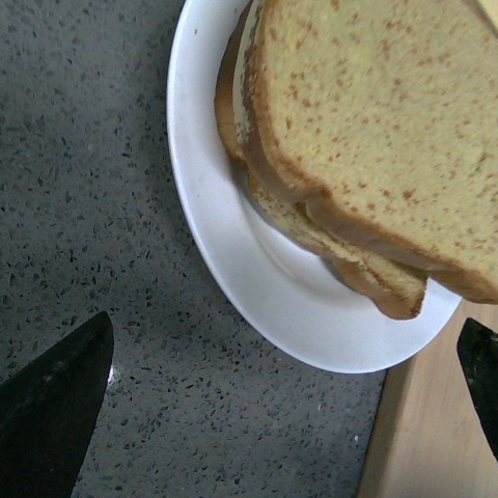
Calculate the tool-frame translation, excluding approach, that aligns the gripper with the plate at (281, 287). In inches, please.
0.2 inches to the right; 1.0 inches down
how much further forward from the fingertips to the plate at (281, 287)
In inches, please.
2.2 inches
